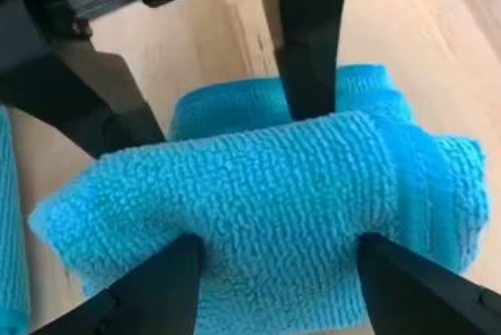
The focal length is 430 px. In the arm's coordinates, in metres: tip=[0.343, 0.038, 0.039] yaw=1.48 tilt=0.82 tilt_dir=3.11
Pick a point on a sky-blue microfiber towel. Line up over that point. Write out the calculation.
Sky-blue microfiber towel: pixel (263, 222)
Where the gripper would land: (291, 249)
Gap right in the image ≈ -0.006 m
Gap up in the image ≈ 0.004 m
Image right, in the arm's axes = (cos(yaw), sin(yaw)) = (cos(1.48), sin(1.48)) = (0.091, 0.996)
Image up, in the arm's axes = (-sin(yaw), cos(yaw)) = (-0.996, 0.091)
Move = gap right * image right + gap up * image up = -0.006 * (0.091, 0.996) + 0.004 * (-0.996, 0.091) = (-0.005, -0.006) m
Goal = tip + move = (0.343, 0.038) + (-0.005, -0.006) = (0.338, 0.032) m
Length of the move = sqrt((-0.005)^2 + (-0.006)^2) = 0.008 m
Lined up before the move (within 0.02 m)? 0.008 < 0.02, so yes
